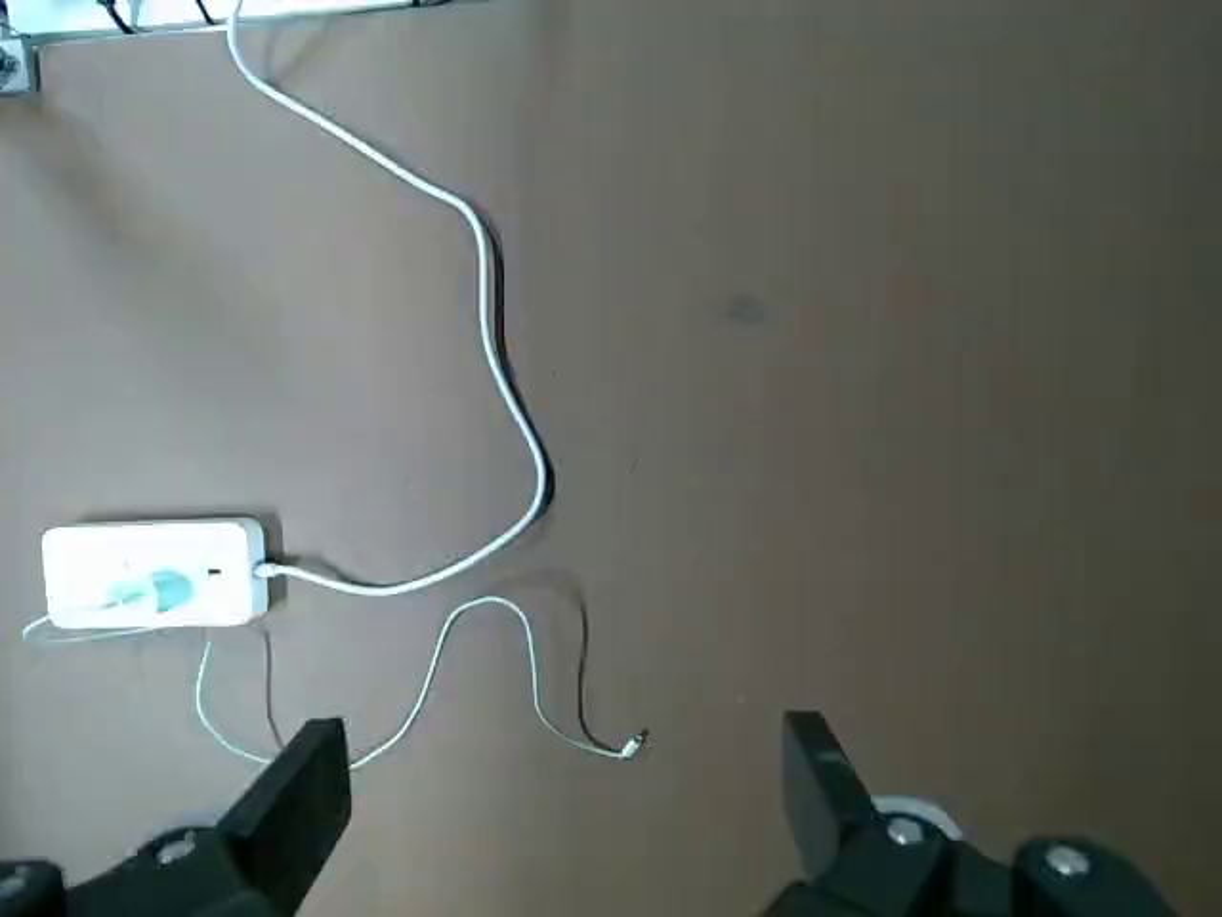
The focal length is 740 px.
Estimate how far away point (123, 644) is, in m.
0.654
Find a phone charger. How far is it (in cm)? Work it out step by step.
Pixel: (184, 572)
Endpoints: (153, 522), (156, 627)
Apparent size = sqrt((156 - 153)^2 + (627 - 522)^2) = 105 px
Actual size: about 9.0 cm
Distance from the camera = focal length * actual size / apparent size = 740 * 9.0 / 105 = 63.4 cm
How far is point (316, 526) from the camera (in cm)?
63.5
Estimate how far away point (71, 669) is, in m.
0.659
